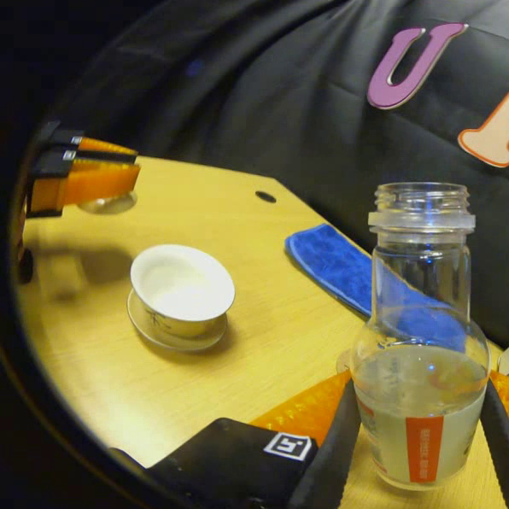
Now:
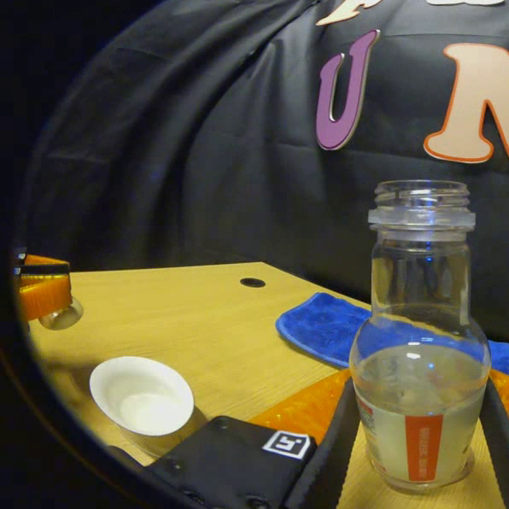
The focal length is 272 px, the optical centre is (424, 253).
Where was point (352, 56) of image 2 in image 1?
[432, 36]
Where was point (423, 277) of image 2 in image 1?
moved
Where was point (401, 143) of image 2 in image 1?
[441, 125]
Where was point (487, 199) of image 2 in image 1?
[489, 196]
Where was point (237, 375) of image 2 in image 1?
[242, 278]
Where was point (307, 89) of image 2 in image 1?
[377, 45]
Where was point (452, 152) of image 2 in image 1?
[478, 150]
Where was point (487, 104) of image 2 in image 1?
out of view
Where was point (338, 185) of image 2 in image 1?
[372, 136]
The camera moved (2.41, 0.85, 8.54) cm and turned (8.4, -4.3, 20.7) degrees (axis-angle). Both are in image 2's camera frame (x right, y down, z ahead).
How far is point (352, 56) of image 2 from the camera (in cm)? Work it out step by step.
Match in image 1: (432, 36)
Lens distortion: too large to triangulate
Estimated depth ≈ 47.7 cm
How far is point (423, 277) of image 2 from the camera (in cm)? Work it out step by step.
Match in image 1: it moved, so can't triangulate
Estimated depth ≈ 9.1 cm
